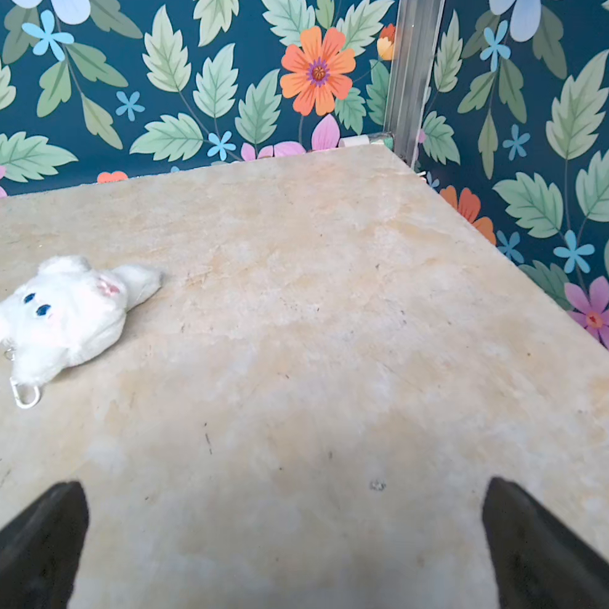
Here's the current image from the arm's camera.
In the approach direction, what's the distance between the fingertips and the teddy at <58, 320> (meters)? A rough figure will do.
0.14 m
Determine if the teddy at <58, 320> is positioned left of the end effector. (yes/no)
Yes
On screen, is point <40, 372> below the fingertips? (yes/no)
No
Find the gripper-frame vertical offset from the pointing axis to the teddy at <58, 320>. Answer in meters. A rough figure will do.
0.04 m down
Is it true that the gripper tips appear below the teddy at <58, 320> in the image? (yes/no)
Yes
